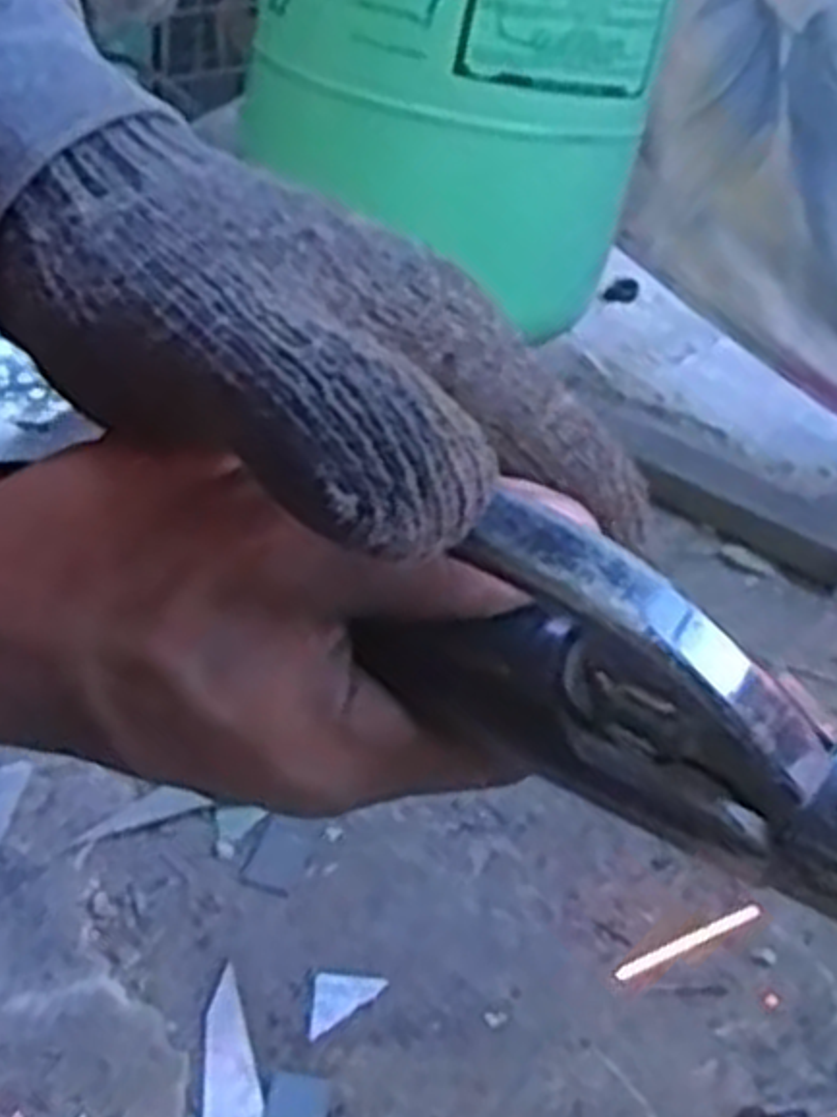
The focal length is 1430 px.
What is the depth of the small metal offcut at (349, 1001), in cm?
59.7
